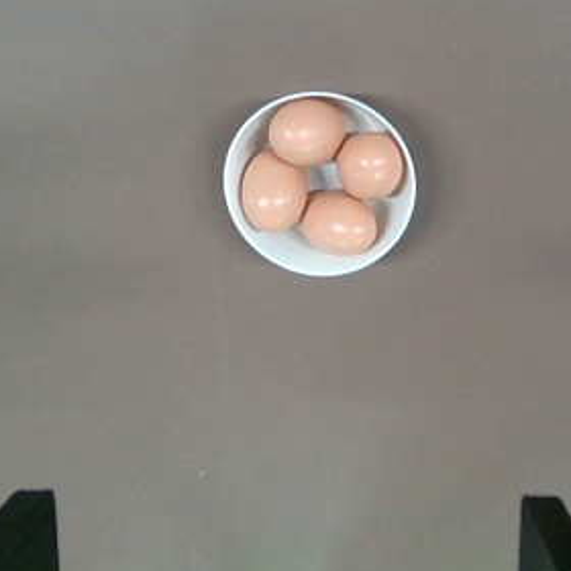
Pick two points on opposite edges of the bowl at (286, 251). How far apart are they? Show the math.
True size: about 12.0 cm
Opposite edges: (225, 184), (414, 184)
Size in pixels = 414 - 225 = 189 px
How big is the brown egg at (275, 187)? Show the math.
True size: about 4.5 cm
Opposite edges: (255, 228), (287, 164)
Size in pixels = sqrt((287 - 255)^2 + (228 - 164)^2) = 72 px
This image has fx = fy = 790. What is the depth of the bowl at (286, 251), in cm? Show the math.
Depth = focal length * true size / size in pixels = 790 * 12.0 / 189 = 50.2 cm
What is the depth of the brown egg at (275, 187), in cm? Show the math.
Depth = focal length * true size / size in pixels = 790 * 4.5 / 72 = 49.4 cm
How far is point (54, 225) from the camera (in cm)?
56.7
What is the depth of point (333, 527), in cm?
64.2
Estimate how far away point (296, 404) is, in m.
0.603
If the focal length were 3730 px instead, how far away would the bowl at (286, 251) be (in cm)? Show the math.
Depth = focal length * true size / size in pixels = 3730 * 12.0 / 189 = 236.8 cm
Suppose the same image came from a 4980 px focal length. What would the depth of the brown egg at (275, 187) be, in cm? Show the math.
Depth = focal length * true size / size in pixels = 4980 * 4.5 / 72 = 311.2 cm
